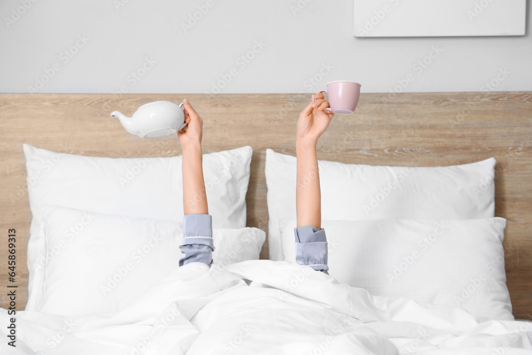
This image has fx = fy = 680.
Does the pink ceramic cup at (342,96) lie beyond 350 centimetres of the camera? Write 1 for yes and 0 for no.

0

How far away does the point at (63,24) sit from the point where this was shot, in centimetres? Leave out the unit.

212

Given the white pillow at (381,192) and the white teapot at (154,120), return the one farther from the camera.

white pillow

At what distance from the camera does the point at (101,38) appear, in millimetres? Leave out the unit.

2126

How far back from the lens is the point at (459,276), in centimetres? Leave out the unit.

174

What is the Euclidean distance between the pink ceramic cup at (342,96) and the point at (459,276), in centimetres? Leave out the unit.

56

